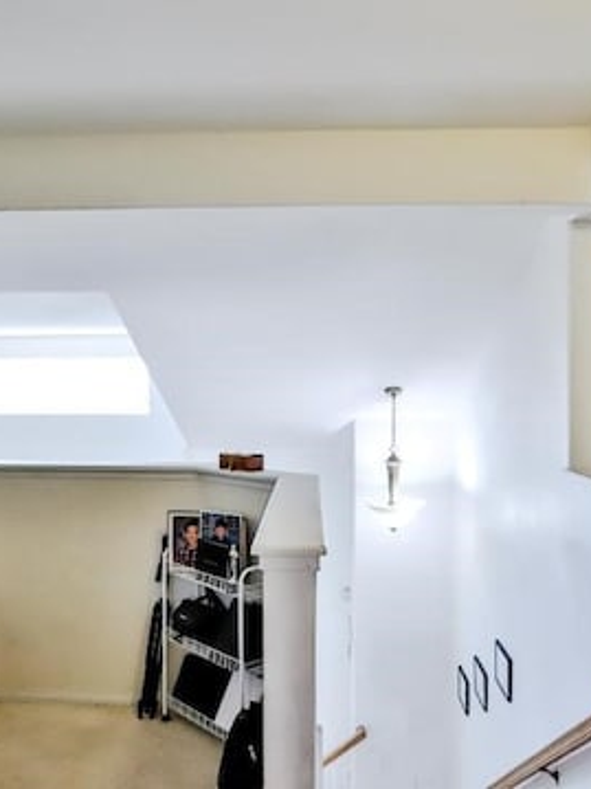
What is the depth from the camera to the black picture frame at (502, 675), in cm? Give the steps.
Opposite edges: (503, 643), (504, 700)
Real size parallel to the image plane ~ 30.7 cm
Apparent size = sqrt((504 - 503)**2 + (700 - 643)**2) = 57 px
Focal length ~ 650 px
Distance from the camera = focal length * real size / apparent size = 650 * 30.7 / 57 = 350.1 cm
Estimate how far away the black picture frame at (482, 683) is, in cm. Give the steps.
Opposite edges: (479, 658), (486, 711)
Real size parallel to the image plane ~ 32.3 cm
Apparent size = sqrt((486 - 479)**2 + (711 - 658)**2) = 53 px
Distance from the camera = focal length * real size / apparent size = 650 * 32.3 / 53 = 396.1 cm
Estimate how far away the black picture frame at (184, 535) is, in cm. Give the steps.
Opposite edges: (184, 510), (183, 565)
Real size parallel to the image plane ~ 27.7 cm
Apparent size = sqrt((184 - 183)**2 + (565 - 510)**2) = 55 px
Distance from the camera = focal length * real size / apparent size = 650 * 27.7 / 55 = 327.4 cm
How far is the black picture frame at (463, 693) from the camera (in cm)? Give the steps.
Opposite edges: (463, 666), (464, 715)
Real size parallel to the image plane ~ 33.4 cm
Apparent size = sqrt((464 - 463)**2 + (715 - 666)**2) = 49 px
Distance from the camera = focal length * real size / apparent size = 650 * 33.4 / 49 = 443.1 cm
